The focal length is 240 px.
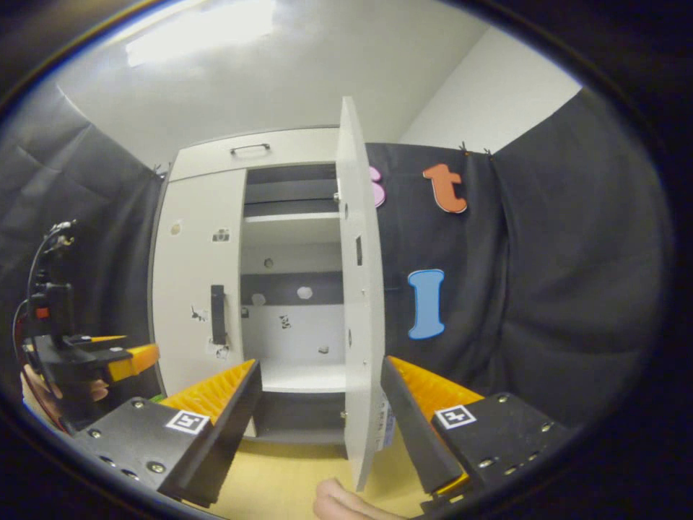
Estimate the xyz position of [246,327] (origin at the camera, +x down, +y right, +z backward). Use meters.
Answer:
(0.293, -0.375, -0.786)

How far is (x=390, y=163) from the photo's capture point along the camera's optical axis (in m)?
1.027

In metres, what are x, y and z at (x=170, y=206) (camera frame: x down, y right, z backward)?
(-0.159, -0.434, -0.443)

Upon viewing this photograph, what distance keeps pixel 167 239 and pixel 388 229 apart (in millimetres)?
795

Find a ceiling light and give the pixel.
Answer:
(201, 32)

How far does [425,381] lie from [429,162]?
1205 mm

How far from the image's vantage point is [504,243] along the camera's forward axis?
93.6 cm

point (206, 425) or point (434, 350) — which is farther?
point (434, 350)

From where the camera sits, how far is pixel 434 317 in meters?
0.876

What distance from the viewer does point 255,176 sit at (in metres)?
0.621

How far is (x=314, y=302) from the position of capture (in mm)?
847

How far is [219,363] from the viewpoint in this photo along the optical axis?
0.408 metres

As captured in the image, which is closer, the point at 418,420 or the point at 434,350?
the point at 418,420

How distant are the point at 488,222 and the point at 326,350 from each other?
0.979 m

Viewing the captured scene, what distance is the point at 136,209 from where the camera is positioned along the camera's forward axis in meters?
0.783

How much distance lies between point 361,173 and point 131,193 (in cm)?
129.3

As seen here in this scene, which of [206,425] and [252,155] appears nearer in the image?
[206,425]

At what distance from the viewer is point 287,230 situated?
67.5cm
